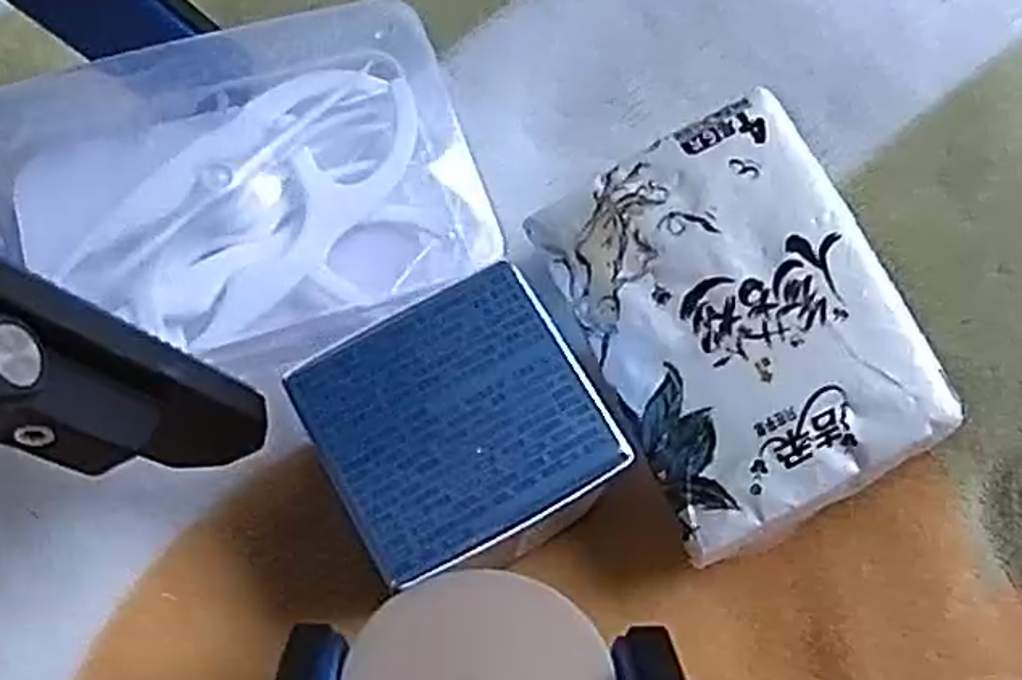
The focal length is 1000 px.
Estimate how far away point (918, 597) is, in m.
0.142
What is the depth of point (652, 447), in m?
0.142
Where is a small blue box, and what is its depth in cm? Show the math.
Location: (456, 424)
Opposite edges: (340, 497), (579, 369)
Apparent span = sqrt((579 - 340)**2 + (497 - 369)**2) = 271 px
Actual span ~ 3.5 cm
Depth = focal length * actual span / apparent span = 1000 * 3.5 / 271 = 12.9 cm
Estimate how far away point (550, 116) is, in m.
0.168
